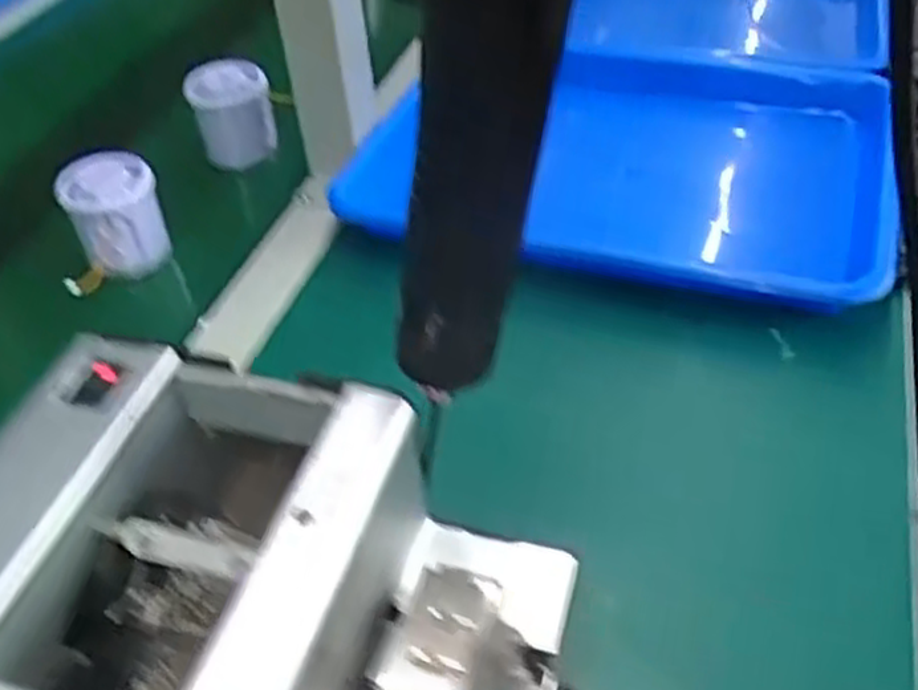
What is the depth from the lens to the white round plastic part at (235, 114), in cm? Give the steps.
Edges: (213, 60), (253, 166)
Actual size across the view ≈ 8.2 cm
Apparent size = √((253 − 213)² + (166 − 60)²) = 113 px
Focal length ≈ 950 px
Depth = focal length × actual size ÷ apparent size = 950 × 8.2 ÷ 113 = 68.9 cm
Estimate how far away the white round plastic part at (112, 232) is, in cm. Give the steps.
Edges: (98, 151), (129, 279)
Actual size across the view ≈ 8.4 cm
Apparent size = √((129 − 98)² + (279 − 151)²) = 132 px
Depth = focal length × actual size ÷ apparent size = 950 × 8.4 ÷ 132 = 60.5 cm
